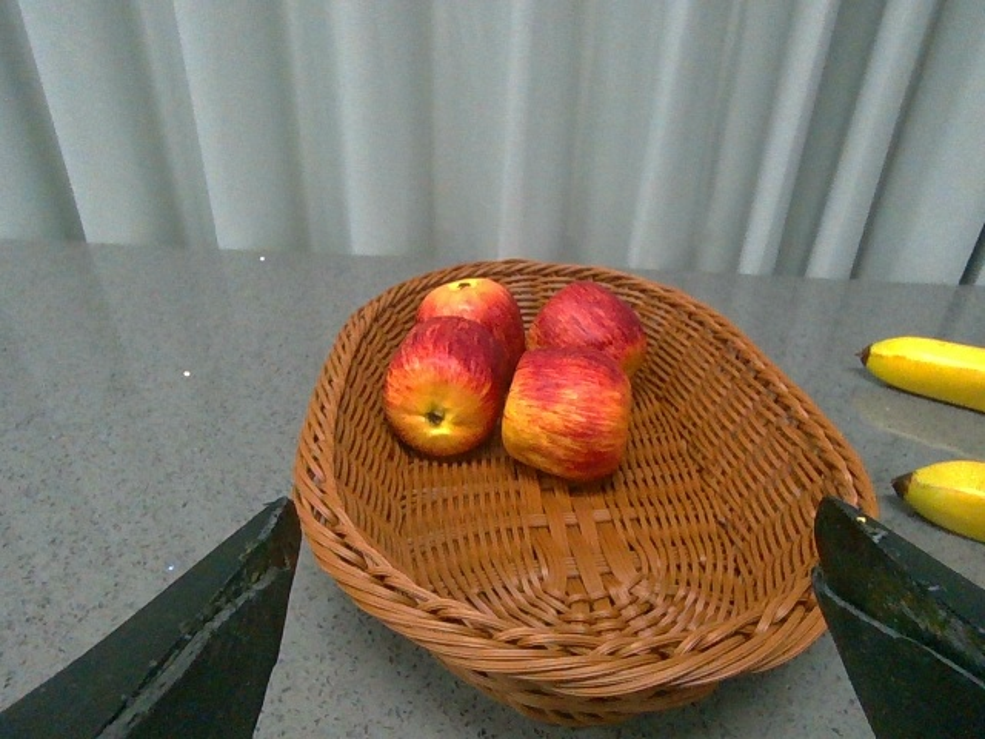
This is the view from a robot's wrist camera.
[request] L/R offset to the long yellow banana at (x=931, y=368) from the tips? Report lengths in inches. Use signs: + is right.
[reply] +11.8
[request] Check whether the apple basket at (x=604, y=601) sits less than 10 in away from the jaw tips. (yes/no)
[reply] yes
[request] Going 30 in along the direction the fingers point: short of the long yellow banana at (x=931, y=368) still? (yes/no)
[reply] no
